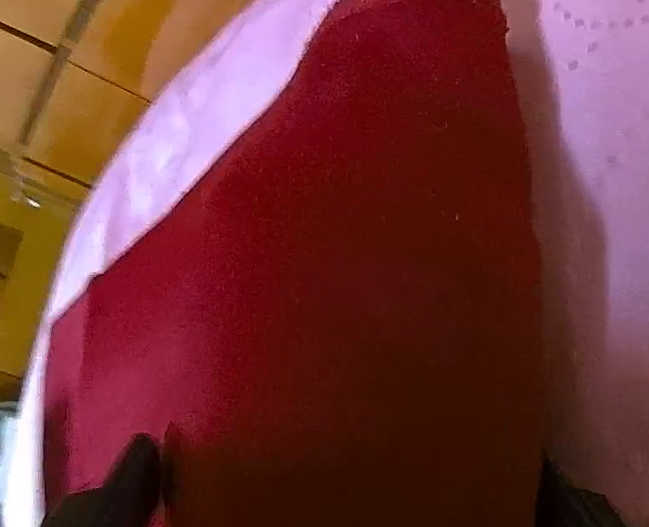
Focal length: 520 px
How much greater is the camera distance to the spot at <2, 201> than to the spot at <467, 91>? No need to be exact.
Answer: About 1.81 m.
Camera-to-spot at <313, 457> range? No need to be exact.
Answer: Looks like 0.09 m.
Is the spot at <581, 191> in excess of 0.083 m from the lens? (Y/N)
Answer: Y
